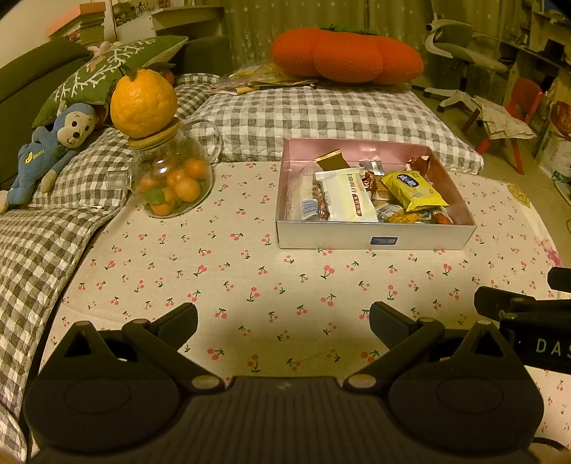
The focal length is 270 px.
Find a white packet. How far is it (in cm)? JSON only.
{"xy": [348, 194], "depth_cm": 30.4}
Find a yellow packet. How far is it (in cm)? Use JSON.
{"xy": [415, 189], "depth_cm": 30.5}
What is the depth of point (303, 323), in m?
0.26
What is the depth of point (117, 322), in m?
0.26
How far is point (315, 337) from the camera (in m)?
0.24
